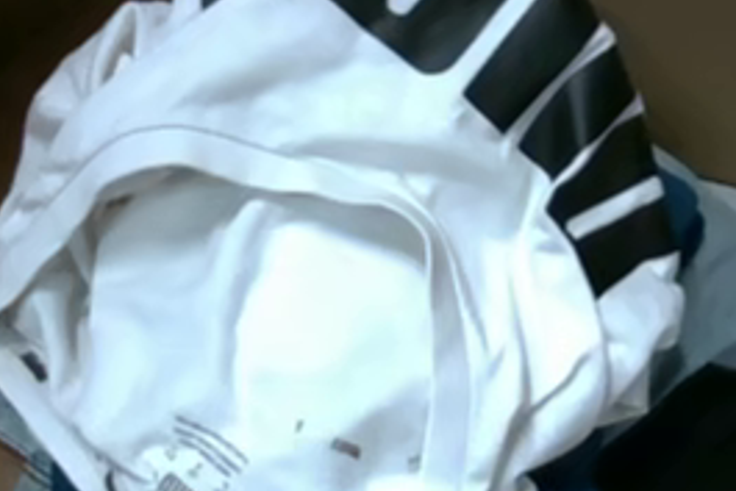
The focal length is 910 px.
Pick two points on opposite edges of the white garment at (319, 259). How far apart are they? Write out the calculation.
True size ≈ 22.5 cm
Opposite edges: (26, 146), (645, 385)
Size in pixels = √((645 − 26)² + (385 − 146)²) = 664 px
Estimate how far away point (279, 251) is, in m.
0.28
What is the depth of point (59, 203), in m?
0.29
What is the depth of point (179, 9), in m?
0.29
